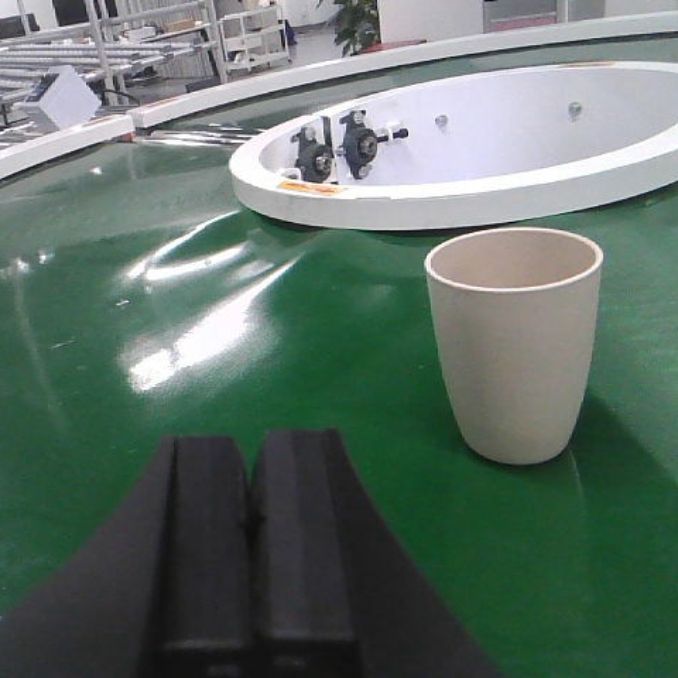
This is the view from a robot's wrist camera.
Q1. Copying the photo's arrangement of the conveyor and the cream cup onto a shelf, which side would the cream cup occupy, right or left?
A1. Right.

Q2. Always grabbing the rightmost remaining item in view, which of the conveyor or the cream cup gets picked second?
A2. The conveyor.

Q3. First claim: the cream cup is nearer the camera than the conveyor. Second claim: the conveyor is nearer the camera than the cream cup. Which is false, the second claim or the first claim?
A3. The second claim.

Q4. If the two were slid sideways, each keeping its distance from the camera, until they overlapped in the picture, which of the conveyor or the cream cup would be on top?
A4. The cream cup.

